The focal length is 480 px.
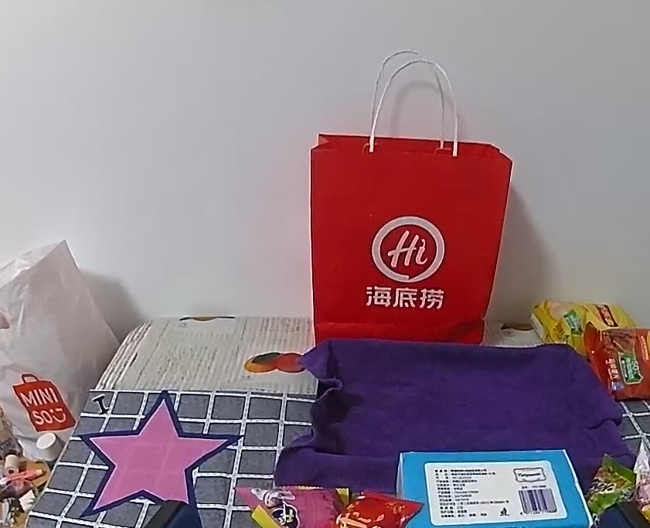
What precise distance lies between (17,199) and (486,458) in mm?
745

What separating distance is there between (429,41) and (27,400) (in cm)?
74.1

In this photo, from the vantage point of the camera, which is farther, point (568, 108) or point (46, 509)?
point (568, 108)

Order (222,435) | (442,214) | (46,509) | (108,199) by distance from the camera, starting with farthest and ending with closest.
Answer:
(108,199), (442,214), (222,435), (46,509)

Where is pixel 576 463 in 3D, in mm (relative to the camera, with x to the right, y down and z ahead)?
(237, 183, 375)

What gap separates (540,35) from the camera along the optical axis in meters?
0.55

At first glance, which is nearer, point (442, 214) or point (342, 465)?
point (342, 465)

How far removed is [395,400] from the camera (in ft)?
1.70

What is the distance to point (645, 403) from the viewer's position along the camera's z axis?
1.627 ft

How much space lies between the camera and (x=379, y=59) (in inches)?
22.65

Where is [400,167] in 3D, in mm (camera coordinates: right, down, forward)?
(79, -107, 507)

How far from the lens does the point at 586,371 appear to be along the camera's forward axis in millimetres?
509

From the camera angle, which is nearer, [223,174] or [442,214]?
[442,214]

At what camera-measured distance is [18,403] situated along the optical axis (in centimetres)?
59.5

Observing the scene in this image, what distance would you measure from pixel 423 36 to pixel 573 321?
0.44 meters

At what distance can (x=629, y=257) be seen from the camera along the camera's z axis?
2.191 feet

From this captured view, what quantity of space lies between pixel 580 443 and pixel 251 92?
23.01 inches

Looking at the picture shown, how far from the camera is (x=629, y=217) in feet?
2.10

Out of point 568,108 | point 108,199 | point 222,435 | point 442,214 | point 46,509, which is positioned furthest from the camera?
point 108,199

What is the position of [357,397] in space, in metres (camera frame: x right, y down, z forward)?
(0.036, 0.152, 0.527)

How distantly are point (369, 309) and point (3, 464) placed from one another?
0.67 meters

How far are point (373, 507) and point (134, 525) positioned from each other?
0.23 m

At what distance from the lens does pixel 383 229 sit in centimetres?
53.9
